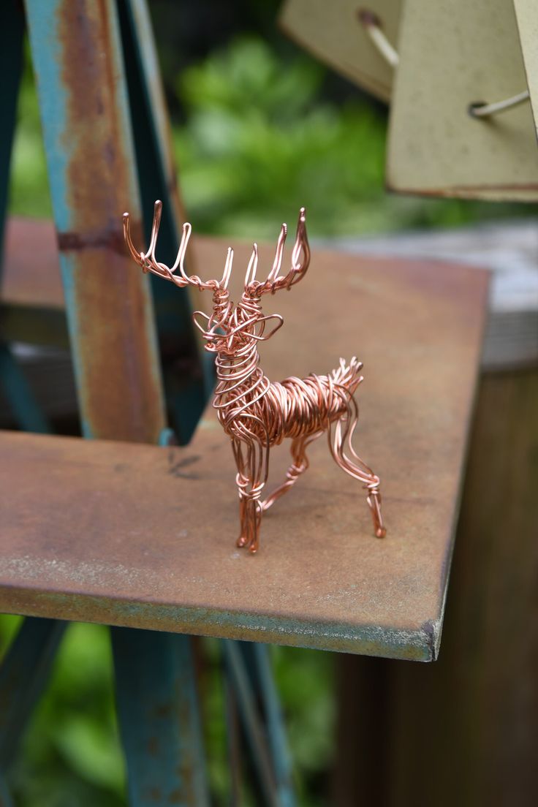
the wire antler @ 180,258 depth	37.0 cm
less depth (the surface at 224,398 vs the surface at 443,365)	the surface at 224,398
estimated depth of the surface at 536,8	38.3 cm
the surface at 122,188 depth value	45.1 cm
